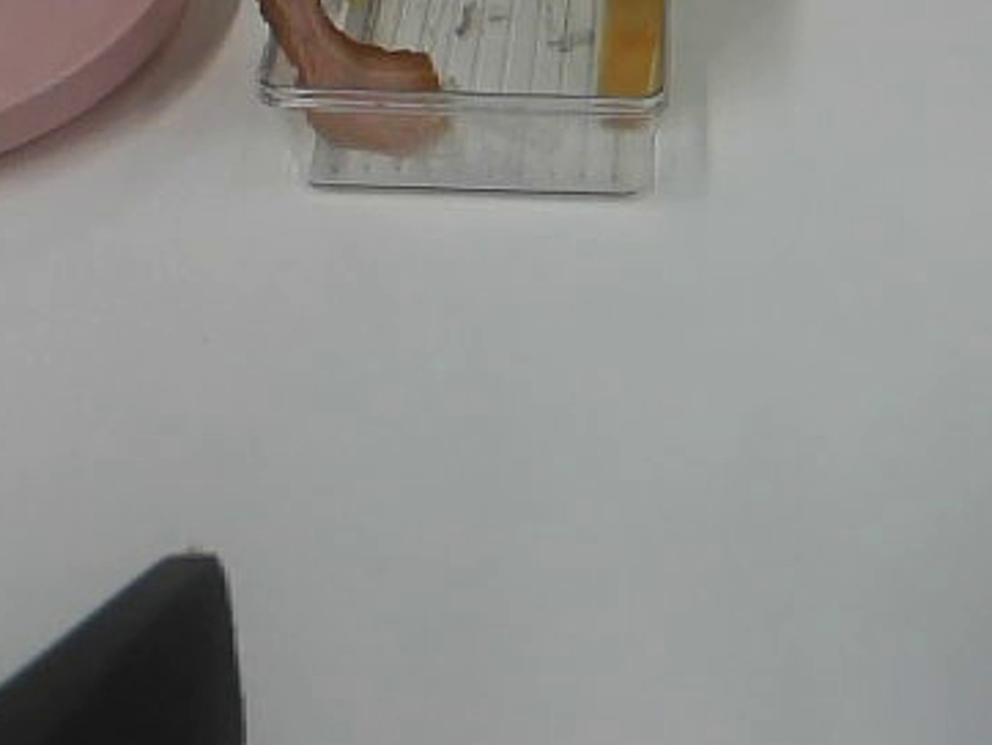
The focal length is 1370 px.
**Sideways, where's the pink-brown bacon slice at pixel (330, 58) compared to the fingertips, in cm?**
Estimate: 8.8 centimetres to the left.

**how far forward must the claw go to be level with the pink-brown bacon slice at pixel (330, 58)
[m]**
0.347 metres or so.

